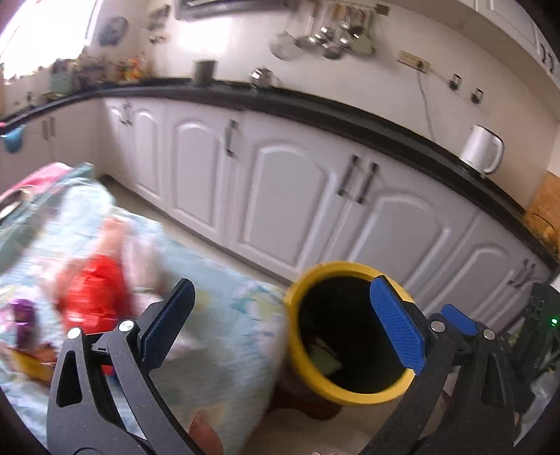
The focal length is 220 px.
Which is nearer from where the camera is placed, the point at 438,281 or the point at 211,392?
the point at 211,392

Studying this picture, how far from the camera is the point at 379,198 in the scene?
566mm

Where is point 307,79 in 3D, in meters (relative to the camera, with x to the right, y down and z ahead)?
(0.148, -0.762, 0.956)

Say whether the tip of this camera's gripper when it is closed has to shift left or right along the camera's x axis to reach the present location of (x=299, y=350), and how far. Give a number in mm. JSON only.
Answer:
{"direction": "right", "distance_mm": 26}

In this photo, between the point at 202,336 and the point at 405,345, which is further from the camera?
the point at 202,336

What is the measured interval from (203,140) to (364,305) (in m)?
0.74

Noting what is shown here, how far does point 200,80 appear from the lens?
92.0 cm

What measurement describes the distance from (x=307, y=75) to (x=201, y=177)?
0.77 metres

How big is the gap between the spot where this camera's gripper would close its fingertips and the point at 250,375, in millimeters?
128

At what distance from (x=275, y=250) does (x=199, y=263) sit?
55.9cm

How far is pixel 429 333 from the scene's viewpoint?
59mm

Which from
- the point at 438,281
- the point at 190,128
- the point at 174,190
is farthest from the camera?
the point at 174,190

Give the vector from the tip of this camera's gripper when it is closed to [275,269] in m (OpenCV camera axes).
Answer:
(-0.018, 0.157, 0.746)

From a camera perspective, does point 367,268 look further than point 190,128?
No

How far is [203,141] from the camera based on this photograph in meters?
0.73

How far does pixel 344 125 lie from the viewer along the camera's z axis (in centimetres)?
50.3

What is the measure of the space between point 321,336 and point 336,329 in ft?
0.15

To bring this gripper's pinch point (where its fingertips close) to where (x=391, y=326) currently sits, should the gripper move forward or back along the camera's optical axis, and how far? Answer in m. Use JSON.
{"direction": "back", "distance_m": 0.048}

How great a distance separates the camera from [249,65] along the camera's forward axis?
102.4 centimetres

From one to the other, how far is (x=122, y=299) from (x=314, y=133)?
575 millimetres

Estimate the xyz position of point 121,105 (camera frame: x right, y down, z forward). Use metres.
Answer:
(-0.895, -0.665, 0.834)

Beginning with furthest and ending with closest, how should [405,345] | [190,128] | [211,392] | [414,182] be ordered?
[190,128], [414,182], [211,392], [405,345]

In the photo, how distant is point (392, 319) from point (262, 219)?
0.71m

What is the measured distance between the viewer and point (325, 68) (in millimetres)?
890

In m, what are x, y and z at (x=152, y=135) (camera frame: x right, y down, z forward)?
(-0.608, -0.413, 0.834)

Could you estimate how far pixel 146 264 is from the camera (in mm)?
190

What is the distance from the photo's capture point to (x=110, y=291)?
0.442 ft
